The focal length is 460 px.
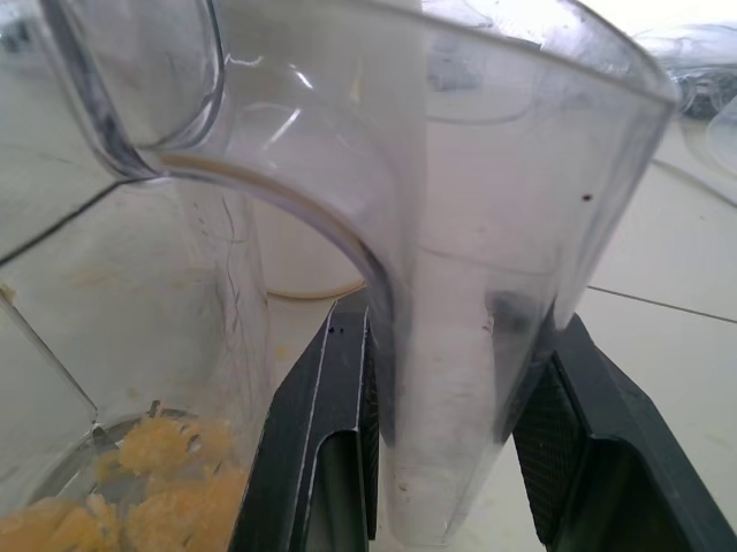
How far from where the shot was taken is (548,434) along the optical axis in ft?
0.215

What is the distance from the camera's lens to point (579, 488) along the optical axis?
62 mm

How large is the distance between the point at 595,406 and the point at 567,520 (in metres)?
0.018

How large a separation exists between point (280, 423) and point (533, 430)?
0.039 m

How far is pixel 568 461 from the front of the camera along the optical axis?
2.41 inches

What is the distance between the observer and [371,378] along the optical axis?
0.225 ft

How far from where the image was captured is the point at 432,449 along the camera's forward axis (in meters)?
0.079

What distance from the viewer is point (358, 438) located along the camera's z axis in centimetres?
6.1

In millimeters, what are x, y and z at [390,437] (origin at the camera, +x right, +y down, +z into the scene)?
(5, 29, 80)

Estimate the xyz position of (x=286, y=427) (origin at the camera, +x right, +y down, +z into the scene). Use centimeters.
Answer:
(-1.0, 2.0, 6.0)

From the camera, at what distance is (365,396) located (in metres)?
0.064

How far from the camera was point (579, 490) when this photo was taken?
62mm

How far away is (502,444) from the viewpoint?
0.079 metres

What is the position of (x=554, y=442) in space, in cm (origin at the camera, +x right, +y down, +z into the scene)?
(2.7, 2.4, 6.4)
